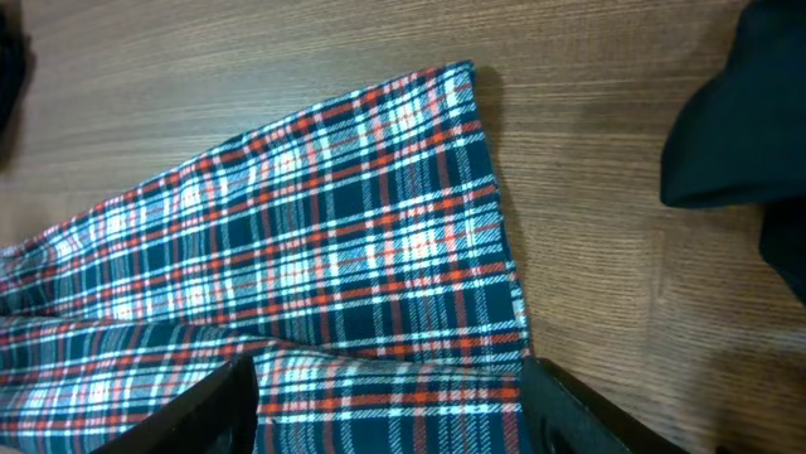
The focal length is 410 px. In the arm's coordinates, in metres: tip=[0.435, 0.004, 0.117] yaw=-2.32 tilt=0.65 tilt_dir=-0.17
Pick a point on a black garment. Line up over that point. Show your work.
Black garment: pixel (734, 151)
Spot straight below the gripper: (490, 318)
Gap right in the picture ≈ 0.085 m
Gap up in the picture ≈ 0.060 m
Picture right, in the arm's axes = (cos(yaw), sin(yaw)) = (cos(-2.32), sin(-2.32)) = (-0.681, -0.732)
Picture up, in the arm's axes = (-sin(yaw), cos(yaw)) = (0.732, -0.681)
Move = gap right × picture right + gap up × picture up = 0.085 × (-0.681, -0.732) + 0.060 × (0.732, -0.681) = (-0.014, -0.103) m
Goal = tip + move = (0.435, 0.004) + (-0.014, -0.103) = (0.421, -0.099) m
Length of the move = √((-0.014)² + (-0.103)²) = 0.104 m
Lined up already (within 0.02 m)? 0.104 ≥ 0.02, so no
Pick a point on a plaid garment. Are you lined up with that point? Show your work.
Plaid garment: pixel (315, 240)
Spot straight below the gripper: (490, 318)
Gap right in the picture ≈ -0.110 m
Gap up in the picture ≈ 0.041 m
Picture right, in the arm's axes = (cos(yaw), sin(yaw)) = (cos(-2.32), sin(-2.32)) = (-0.681, -0.732)
Picture up, in the arm's axes = (-sin(yaw), cos(yaw)) = (0.732, -0.681)
Move = gap right × picture right + gap up × picture up = -0.110 × (-0.681, -0.732) + 0.041 × (0.732, -0.681) = (0.105, 0.053) m
Goal = tip + move = (0.435, 0.004) + (0.105, 0.053) = (0.540, 0.057) m
Length of the move = √(0.105² + 0.053²) = 0.118 m
Lined up (within 0.02 m)? 0.118 ≥ 0.02, so no
